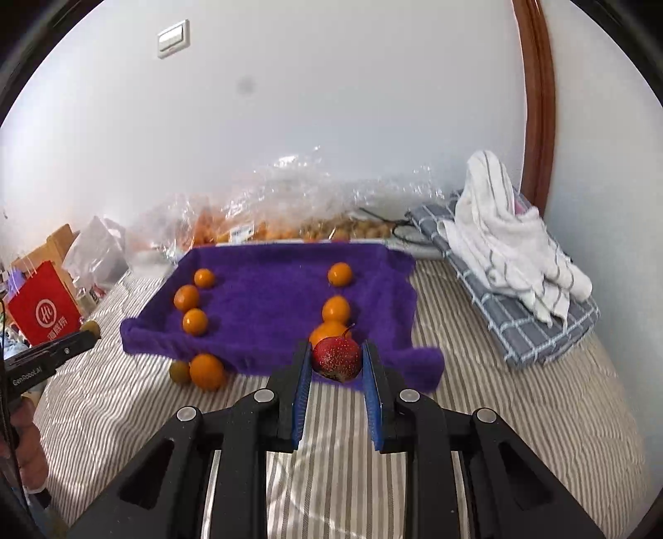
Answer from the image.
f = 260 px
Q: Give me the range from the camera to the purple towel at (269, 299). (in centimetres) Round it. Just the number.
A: 34
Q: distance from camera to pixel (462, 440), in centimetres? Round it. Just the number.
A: 6
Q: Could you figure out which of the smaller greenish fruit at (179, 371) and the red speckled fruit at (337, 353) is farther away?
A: smaller greenish fruit
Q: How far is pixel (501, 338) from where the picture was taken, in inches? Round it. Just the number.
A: 9
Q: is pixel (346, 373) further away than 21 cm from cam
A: No
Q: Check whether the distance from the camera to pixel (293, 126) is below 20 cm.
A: No
